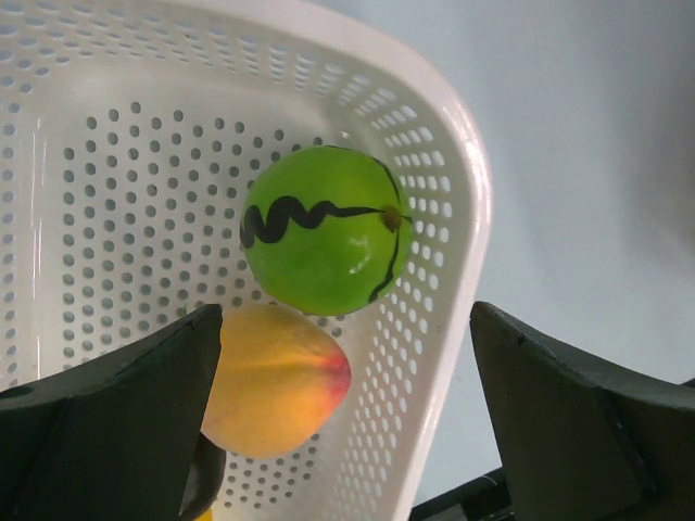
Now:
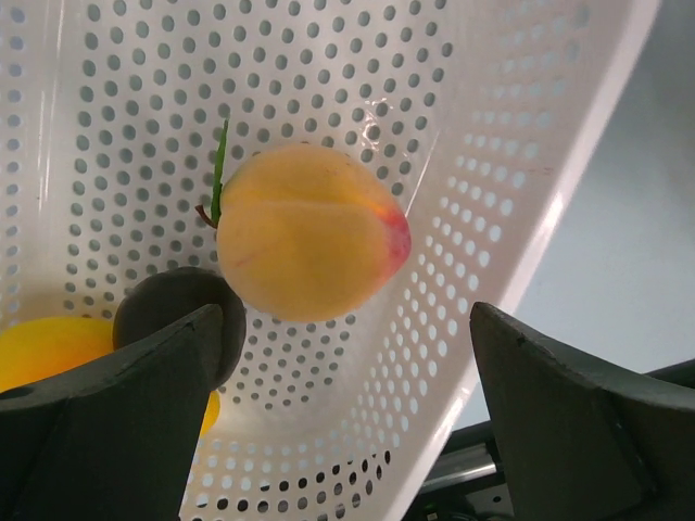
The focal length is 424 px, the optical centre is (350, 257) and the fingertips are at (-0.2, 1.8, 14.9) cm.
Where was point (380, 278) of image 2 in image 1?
[325, 414]
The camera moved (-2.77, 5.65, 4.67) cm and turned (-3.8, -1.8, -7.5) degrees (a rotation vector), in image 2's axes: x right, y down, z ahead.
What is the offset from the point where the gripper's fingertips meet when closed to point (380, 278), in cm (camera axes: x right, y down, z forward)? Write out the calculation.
Match in image 1: (325, 414)
Lens distortion: small
Corrected for the turn = (325, 414) rotated by (3.8, 1.8, 7.5) degrees = (321, 379)
Shift in y = 379 - 278 = 101 px
Pixels from centre = 379 - 257 = 122 px
Depth = (focal length * move down - pixels from centre * move ahead) / shift = (424 * 5.65 - 122 * 4.67) / 101 = (2395.6 - 569.74) / 101 = 1825.86 / 101 = 18.1 cm
Right of the camera = (x - centre x) * depth / focal length = (380 - 350) * 18.1 / 424 = 1.3 cm
Down from the camera = (y - centre y) * depth / focal length = (278 - 257) * 18.1 / 424 = 0.9 cm
From the fingertips = (right, down, depth) - fingertips = (1.3, 0.9, 18.1) - (-0.2, 1.8, 14.9) = (1.5, -0.9, 3.2) cm
Between the fingers? no
